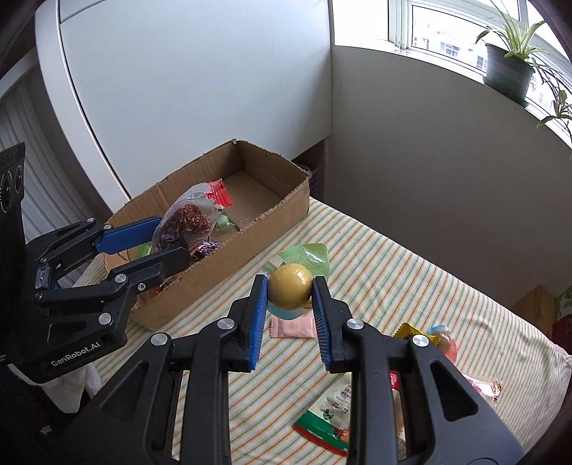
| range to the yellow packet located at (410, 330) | 0.169 m |
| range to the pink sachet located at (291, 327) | 0.201 m |
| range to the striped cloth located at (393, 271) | 0.228 m |
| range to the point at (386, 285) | 0.218 m |
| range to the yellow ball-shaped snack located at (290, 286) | 0.114 m |
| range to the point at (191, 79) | 0.291 m |
